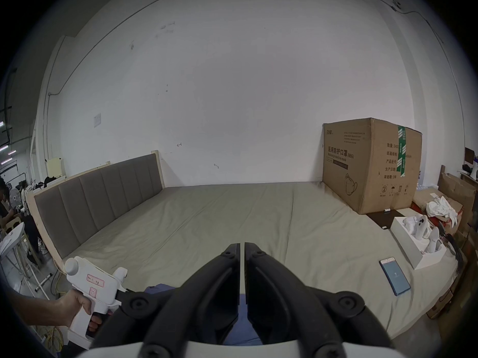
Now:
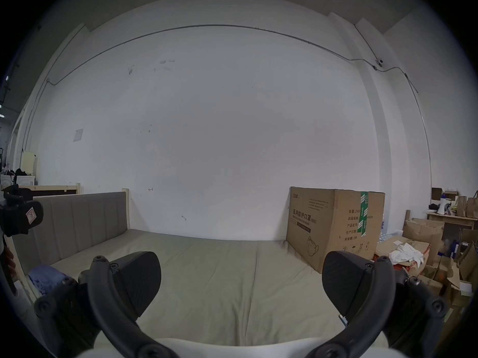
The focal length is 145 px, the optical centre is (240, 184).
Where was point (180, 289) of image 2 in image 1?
[215, 232]
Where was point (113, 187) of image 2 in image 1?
[142, 153]
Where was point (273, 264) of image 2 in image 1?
[310, 203]
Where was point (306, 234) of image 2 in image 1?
[343, 171]
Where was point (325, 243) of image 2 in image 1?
[364, 179]
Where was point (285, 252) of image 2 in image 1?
[322, 192]
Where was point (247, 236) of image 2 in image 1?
[282, 178]
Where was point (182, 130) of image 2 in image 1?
[200, 81]
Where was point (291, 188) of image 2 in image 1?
[324, 125]
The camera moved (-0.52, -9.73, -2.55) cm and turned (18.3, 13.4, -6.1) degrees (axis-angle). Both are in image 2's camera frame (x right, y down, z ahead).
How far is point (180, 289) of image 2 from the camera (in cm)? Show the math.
Same point in image 1: (215, 232)
Lens distortion: too large to triangulate
Depth ≈ 49.0 cm
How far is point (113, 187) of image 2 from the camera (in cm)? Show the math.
Same point in image 1: (142, 153)
Lens distortion: too large to triangulate
Depth ≈ 109.7 cm
